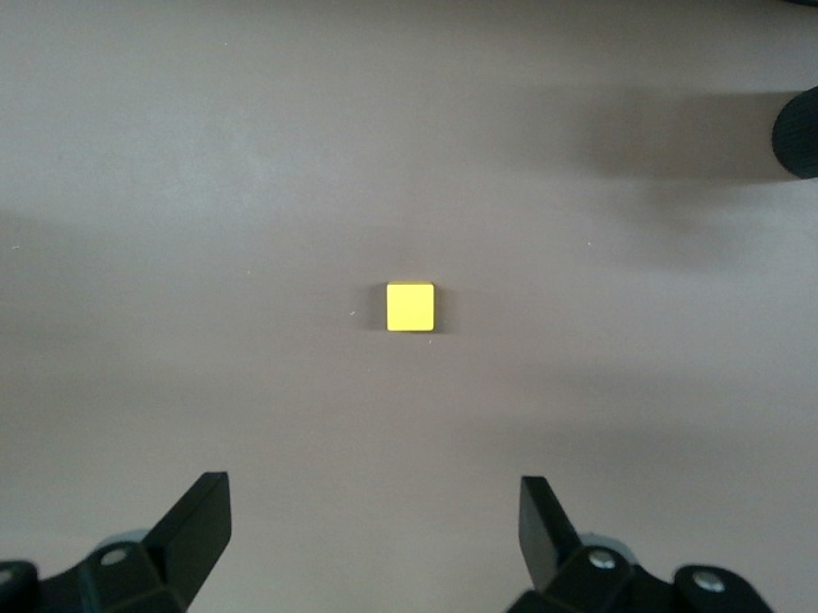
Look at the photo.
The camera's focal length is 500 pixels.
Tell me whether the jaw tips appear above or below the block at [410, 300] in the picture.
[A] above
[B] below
B
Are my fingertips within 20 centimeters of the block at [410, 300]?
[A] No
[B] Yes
A
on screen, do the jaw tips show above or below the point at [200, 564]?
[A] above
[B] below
A
